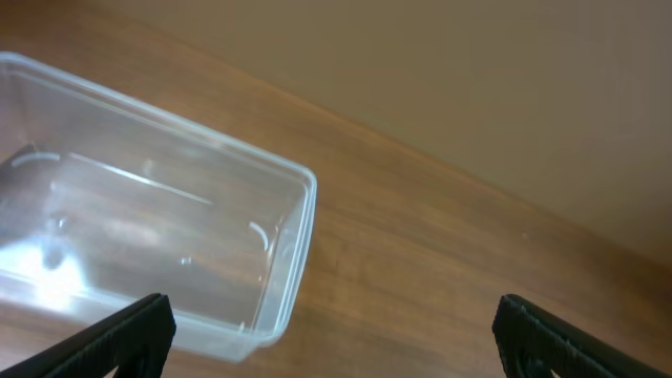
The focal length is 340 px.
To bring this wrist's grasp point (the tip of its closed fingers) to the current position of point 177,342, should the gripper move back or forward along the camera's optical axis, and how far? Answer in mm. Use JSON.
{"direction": "forward", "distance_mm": 191}

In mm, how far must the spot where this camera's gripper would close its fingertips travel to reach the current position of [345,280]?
322

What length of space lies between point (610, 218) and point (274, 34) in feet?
2.535

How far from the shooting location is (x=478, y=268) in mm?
520

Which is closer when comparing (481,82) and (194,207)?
(194,207)

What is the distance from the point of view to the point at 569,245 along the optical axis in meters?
0.678

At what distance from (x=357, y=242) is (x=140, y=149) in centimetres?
28.5

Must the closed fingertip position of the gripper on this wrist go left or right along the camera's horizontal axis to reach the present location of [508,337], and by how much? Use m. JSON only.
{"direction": "right", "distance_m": 0.045}

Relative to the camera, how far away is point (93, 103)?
0.327 m

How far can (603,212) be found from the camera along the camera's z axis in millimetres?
709

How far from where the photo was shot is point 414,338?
395 millimetres

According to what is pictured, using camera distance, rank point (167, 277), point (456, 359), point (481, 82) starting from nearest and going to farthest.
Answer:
point (167, 277), point (456, 359), point (481, 82)

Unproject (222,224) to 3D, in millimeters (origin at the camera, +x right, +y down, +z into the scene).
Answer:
(-132, 39, 388)

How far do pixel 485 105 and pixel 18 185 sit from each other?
0.639 metres

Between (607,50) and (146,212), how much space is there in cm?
65.6

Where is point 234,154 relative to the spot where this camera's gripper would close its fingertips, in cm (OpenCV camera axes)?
(-10.4, -6.9, 25.1)

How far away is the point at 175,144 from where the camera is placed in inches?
14.13

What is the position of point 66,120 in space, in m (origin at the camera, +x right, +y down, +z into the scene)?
(-0.282, -0.073, 0.351)

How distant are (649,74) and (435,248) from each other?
417 millimetres

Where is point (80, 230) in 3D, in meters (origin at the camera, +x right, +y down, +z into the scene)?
(-0.245, 0.039, 0.320)

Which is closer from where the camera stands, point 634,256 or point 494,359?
point 494,359

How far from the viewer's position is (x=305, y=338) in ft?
1.124

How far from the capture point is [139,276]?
316 millimetres

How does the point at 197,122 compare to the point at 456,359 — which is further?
the point at 197,122

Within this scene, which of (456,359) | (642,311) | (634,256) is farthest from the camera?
(634,256)

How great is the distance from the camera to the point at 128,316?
0.077 m

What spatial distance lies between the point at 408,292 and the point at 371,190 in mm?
169
